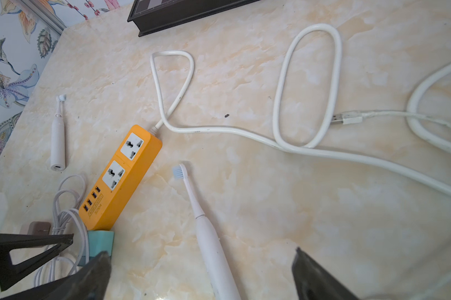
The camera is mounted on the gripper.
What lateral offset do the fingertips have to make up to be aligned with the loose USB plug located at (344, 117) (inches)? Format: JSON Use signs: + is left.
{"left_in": -6.0}

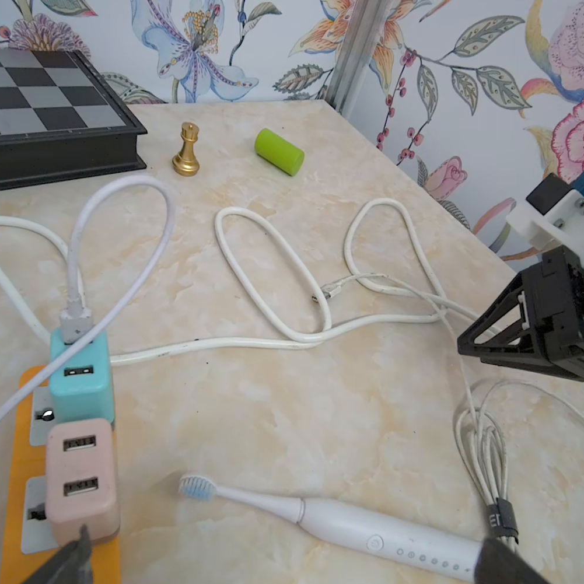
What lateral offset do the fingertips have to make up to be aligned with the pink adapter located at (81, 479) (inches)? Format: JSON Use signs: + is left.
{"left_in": 3.3}

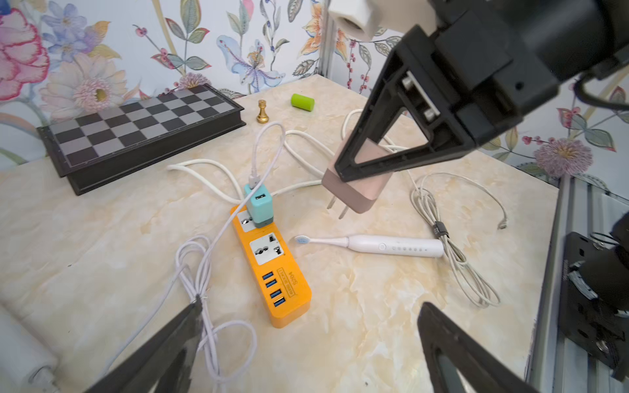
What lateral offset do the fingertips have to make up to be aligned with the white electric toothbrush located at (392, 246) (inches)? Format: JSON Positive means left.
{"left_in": -4.4}

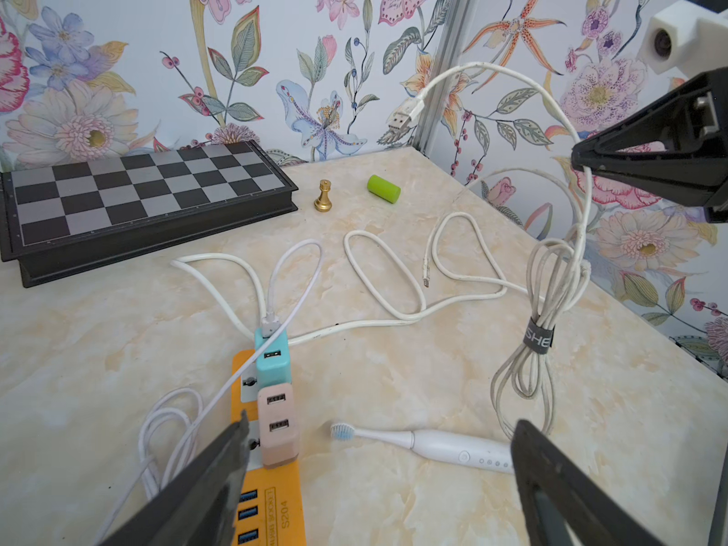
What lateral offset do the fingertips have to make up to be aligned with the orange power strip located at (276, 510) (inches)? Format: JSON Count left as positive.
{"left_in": 2.9}

